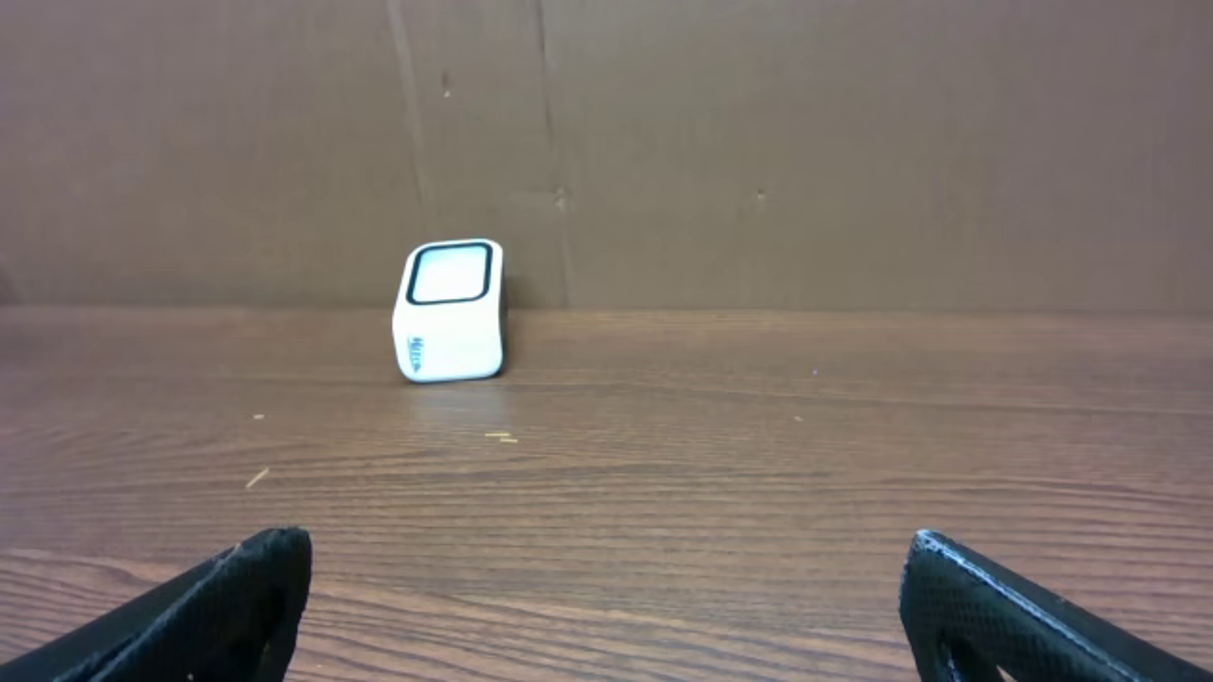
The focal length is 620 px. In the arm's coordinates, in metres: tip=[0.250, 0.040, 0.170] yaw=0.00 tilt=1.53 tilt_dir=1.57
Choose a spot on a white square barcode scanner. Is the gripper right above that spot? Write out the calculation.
White square barcode scanner: at (448, 319)
Going straight down, the gripper lands: below the image
Error right in the image ≈ -0.138 m
Error up in the image ≈ 0.397 m
Image right, in the arm's axes = (cos(yaw), sin(yaw)) = (cos(0.00), sin(0.00)) = (1.000, 0.000)
Image up, in the arm's axes = (-sin(yaw), cos(yaw)) = (0.000, 1.000)
Move = error right × image right + error up × image up = -0.138 × (1.000, 0.000) + 0.397 × (0.000, 1.000) = (-0.138, 0.397) m
Target = tip + move = (0.250, 0.040) + (-0.138, 0.397) = (0.112, 0.437) m
Distance to move = √((-0.138)² + 0.397²) = 0.420 m
Lined up (within 0.02 m)? 0.420 ≥ 0.02, so no
